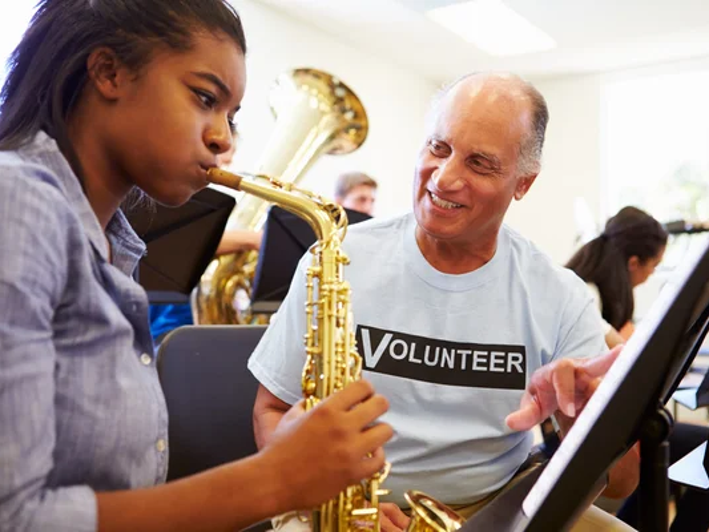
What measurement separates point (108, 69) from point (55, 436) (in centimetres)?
43

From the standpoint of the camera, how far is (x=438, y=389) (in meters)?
1.44

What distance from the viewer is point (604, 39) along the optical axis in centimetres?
637

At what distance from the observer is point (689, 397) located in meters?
2.09

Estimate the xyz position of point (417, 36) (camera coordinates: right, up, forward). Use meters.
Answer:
(0.54, 1.97, 6.44)

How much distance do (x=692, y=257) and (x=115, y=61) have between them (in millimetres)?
687

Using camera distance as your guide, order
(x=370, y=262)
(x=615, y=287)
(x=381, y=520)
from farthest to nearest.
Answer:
(x=615, y=287) > (x=370, y=262) > (x=381, y=520)

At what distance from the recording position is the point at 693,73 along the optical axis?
6949mm

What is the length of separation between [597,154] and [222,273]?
525cm

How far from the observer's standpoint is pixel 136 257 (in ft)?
3.65

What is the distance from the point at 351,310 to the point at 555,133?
21.9 feet

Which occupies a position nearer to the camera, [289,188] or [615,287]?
[289,188]

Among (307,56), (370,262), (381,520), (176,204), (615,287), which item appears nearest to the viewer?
(176,204)

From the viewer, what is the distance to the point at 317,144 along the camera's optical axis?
10.9ft

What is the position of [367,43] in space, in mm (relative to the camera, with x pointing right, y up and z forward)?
(117, 1952, 6593)

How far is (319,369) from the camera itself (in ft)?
3.90

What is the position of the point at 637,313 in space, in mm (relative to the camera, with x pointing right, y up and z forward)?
(2568, -428, 6782)

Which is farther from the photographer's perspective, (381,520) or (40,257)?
(381,520)

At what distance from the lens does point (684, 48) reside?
6.66 m

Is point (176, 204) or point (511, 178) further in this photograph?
point (511, 178)

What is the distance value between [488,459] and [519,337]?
246 mm

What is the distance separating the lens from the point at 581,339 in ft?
4.98

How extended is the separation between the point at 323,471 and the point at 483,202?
2.96 ft
